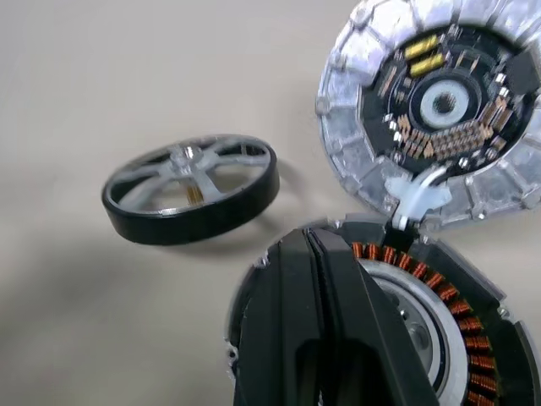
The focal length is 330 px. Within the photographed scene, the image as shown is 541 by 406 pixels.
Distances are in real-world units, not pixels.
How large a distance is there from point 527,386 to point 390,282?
46mm

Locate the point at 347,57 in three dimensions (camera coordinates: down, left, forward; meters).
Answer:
(-0.055, -0.031, 0.127)

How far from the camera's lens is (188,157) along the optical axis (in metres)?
0.16

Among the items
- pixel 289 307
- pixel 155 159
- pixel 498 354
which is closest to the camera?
pixel 289 307

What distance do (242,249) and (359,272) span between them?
0.09m

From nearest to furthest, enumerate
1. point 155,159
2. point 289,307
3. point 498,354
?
point 289,307
point 498,354
point 155,159

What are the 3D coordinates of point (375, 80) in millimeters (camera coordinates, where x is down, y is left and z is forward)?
(-47, -42, 129)

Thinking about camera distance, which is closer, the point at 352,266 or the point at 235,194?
the point at 352,266

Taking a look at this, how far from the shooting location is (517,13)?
10.8 cm

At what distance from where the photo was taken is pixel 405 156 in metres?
0.13

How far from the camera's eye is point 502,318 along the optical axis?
0.355ft

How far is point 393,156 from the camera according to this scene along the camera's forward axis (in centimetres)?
13.1

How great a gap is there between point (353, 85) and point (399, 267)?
0.238 feet

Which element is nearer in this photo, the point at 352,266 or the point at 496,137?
the point at 352,266

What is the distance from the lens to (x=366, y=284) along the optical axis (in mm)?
68

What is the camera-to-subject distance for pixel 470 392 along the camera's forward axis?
100 mm

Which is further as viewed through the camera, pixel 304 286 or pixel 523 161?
pixel 523 161

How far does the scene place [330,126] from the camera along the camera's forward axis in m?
0.13

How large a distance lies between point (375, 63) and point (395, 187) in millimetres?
48

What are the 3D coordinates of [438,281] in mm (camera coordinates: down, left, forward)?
(29, -63, 122)

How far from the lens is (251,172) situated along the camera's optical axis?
164 millimetres
